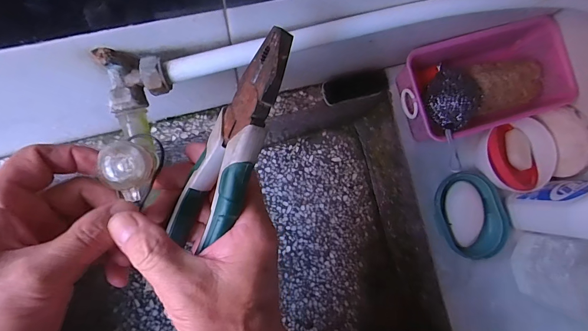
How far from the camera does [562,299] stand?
380mm

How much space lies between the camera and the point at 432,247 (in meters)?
0.445

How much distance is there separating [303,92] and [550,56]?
316mm

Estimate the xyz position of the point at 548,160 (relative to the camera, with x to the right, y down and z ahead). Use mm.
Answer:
(323, -6, 426)

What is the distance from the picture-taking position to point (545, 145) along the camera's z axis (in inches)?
16.98

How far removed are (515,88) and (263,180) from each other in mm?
424

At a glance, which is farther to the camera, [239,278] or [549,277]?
[549,277]

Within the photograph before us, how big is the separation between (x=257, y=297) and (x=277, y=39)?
0.502 ft

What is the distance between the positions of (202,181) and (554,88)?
0.446m

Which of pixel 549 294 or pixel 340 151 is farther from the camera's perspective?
pixel 340 151

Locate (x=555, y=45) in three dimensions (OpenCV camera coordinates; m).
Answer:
(0.323, -0.148, 0.415)

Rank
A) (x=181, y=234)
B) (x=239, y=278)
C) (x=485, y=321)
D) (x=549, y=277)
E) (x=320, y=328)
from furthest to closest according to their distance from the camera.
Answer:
(x=320, y=328) → (x=485, y=321) → (x=549, y=277) → (x=181, y=234) → (x=239, y=278)

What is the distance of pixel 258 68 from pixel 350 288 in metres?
0.543

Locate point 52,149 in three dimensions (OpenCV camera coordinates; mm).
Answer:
(-151, -10, 222)

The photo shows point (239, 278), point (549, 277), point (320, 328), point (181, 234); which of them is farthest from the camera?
point (320, 328)

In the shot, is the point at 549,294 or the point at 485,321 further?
the point at 485,321

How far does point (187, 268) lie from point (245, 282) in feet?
0.109

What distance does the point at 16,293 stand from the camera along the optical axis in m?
0.172

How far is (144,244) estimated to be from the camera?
0.195 meters

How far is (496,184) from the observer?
0.425 m

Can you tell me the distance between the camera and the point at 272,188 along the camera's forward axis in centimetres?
65.2

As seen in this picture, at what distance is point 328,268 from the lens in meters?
0.648

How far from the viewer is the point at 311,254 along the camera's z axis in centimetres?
64.8
